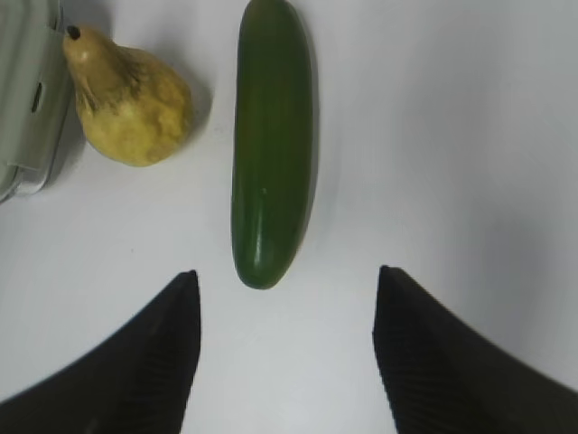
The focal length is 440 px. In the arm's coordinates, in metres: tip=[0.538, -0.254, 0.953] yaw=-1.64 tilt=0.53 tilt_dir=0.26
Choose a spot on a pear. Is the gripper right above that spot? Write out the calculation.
Pear: at (126, 108)
Spot straight below the gripper: (329, 257)
Gap right in the image: about -0.106 m
Gap up in the image: about 0.085 m
Image right, in the arm's axes = (cos(yaw), sin(yaw)) = (cos(-1.64), sin(-1.64)) = (-0.069, -0.998)
Image up, in the arm's axes = (-sin(yaw), cos(yaw)) = (0.998, -0.069)
Move = gap right * image right + gap up * image up = -0.106 * (-0.069, -0.998) + 0.085 * (0.998, -0.069) = (0.092, 0.100) m
Target = tip + move = (0.538, -0.254) + (0.092, 0.100) = (0.630, -0.154) m
Length of the move = sqrt(0.092^2 + 0.100^2) = 0.136 m
Lined up (within 0.02 m)? 0.136 >= 0.02, so no
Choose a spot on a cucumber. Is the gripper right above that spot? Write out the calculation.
Cucumber: at (269, 146)
Spot straight below the gripper: (329, 257)
Gap right in the image: about -0.031 m
Gap up in the image: about 0.065 m
Image right, in the arm's axes = (cos(yaw), sin(yaw)) = (cos(-1.64), sin(-1.64)) = (-0.069, -0.998)
Image up, in the arm's axes = (-sin(yaw), cos(yaw)) = (0.998, -0.069)
Move = gap right * image right + gap up * image up = -0.031 * (-0.069, -0.998) + 0.065 * (0.998, -0.069) = (0.067, 0.026) m
Target = tip + move = (0.538, -0.254) + (0.067, 0.026) = (0.605, -0.228) m
Length of the move = sqrt(0.067^2 + 0.026^2) = 0.072 m
Lined up (within 0.02 m)? 0.072 >= 0.02, so no
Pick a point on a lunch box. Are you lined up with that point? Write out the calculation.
Lunch box: at (23, 99)
Spot straight below the gripper: (329, 257)
Gap right in the image: about -0.172 m
Gap up in the image: about 0.095 m
Image right, in the arm's axes = (cos(yaw), sin(yaw)) = (cos(-1.64), sin(-1.64)) = (-0.069, -0.998)
Image up, in the arm's axes = (-sin(yaw), cos(yaw)) = (0.998, -0.069)
Move = gap right * image right + gap up * image up = -0.172 * (-0.069, -0.998) + 0.095 * (0.998, -0.069) = (0.107, 0.165) m
Target = tip + move = (0.538, -0.254) + (0.107, 0.165) = (0.645, -0.089) m
Length of the move = sqrt(0.107^2 + 0.165^2) = 0.197 m
Lined up (within 0.02 m)? 0.197 >= 0.02, so no
